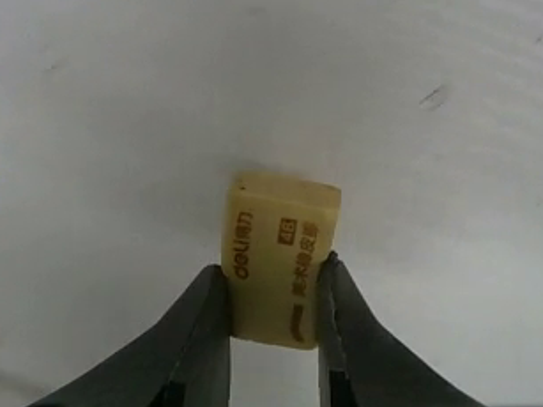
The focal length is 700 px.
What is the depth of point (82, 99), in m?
0.156
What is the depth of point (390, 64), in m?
0.145
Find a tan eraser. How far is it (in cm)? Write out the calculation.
Pixel: (282, 218)
Edges: (260, 340), (288, 178)
Size in pixels = sqrt((288 - 260)^2 + (340 - 178)^2) = 164 px
True size: about 3.4 cm
Depth = focal length * true size / size in pixels = 700 * 3.4 / 164 = 14.5 cm
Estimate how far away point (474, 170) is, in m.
0.152
